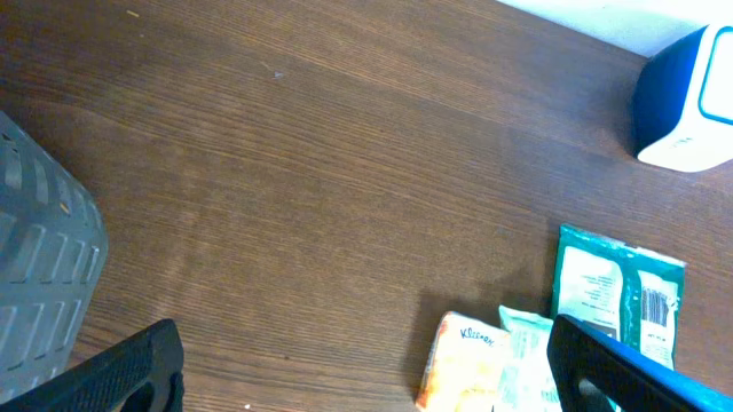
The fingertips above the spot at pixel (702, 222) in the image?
no

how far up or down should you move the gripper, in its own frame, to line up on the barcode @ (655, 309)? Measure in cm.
16.4 centimeters down

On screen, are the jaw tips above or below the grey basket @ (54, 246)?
below

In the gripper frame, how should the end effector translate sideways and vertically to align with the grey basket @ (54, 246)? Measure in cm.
15.9 centimeters to the left, then 2.9 centimeters down

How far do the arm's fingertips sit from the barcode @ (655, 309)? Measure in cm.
around 37.0 centimeters

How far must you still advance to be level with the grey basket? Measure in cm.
around 8.9 centimeters

